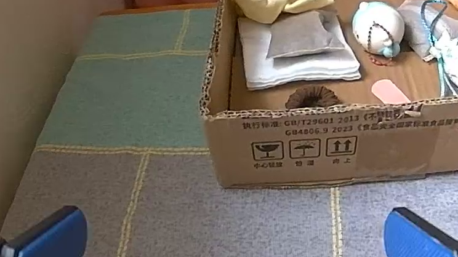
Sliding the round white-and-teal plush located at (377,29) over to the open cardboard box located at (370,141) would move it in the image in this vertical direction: down.
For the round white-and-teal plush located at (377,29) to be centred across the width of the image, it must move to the left.
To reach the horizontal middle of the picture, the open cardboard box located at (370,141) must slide left.
